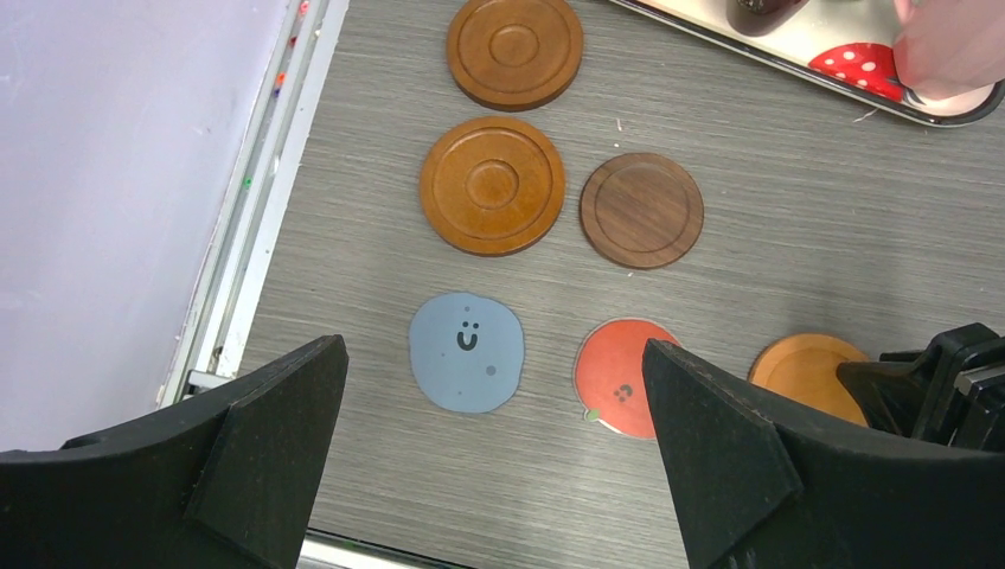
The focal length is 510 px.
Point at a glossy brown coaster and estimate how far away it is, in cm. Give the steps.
Pixel: (514, 38)
Opposite edges: (447, 55), (581, 55)
Size in pixels = 581 − 447 = 134 px
Physical size ≈ 10.6 cm
Distance = focal length × physical size / size in pixels = 510 × 10.6 / 134 = 40.3 cm
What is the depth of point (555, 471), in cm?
34.6
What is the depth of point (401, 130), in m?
0.406
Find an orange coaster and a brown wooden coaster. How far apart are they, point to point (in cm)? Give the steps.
Orange coaster: pixel (608, 362), depth ≈ 35.6 cm
Brown wooden coaster: pixel (640, 202), depth ≈ 37.4 cm
Offset across the image ≈ 11.8 cm
Depth offset = 37.4 − 35.6 = 1.8 cm
Total distance = √(offset across the image² + depth offset²) = √(11.8² + 1.8²) = 11.9 cm
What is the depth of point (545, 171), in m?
0.381
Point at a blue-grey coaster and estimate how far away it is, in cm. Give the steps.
Pixel: (466, 331)
Opposite edges: (466, 293), (466, 411)
Size in pixels = 411 − 293 = 118 px
Physical size ≈ 8.4 cm
Distance = focal length × physical size / size in pixels = 510 × 8.4 / 118 = 36.3 cm
